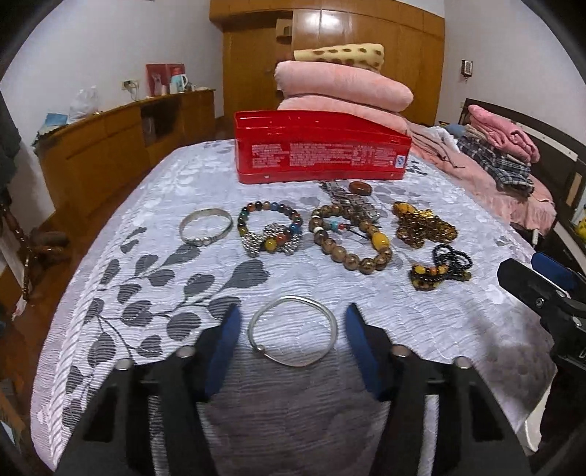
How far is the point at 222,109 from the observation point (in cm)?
347.8

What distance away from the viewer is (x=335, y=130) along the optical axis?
0.244 metres

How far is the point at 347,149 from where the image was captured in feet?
0.859

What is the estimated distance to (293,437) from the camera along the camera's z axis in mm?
69

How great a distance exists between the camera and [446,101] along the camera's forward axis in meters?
2.268

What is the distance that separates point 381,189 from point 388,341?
0.234 m

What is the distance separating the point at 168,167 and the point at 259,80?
12.518 ft

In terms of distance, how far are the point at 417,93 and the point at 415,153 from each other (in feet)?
9.550

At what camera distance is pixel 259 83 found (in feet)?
10.324

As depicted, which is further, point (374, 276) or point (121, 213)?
point (121, 213)

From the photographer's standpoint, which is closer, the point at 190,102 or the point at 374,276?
the point at 374,276

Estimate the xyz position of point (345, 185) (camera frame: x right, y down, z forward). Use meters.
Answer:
(0.066, -0.067, 0.275)

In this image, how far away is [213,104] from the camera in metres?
2.383

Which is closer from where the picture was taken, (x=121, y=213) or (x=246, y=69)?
(x=121, y=213)

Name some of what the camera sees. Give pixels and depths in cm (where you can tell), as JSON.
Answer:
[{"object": "white leaf-patterned bedspread", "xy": [146, 220], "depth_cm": 19.6}, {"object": "thin silver bangle", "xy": [292, 331]}, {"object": "open red tin box", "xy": [320, 153], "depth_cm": 25.8}, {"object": "wooden sideboard", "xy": [109, 146]}]

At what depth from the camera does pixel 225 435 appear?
0.219ft

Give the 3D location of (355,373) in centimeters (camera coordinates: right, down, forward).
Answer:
(3.2, 6.8, 9.5)

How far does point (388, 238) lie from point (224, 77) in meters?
4.321
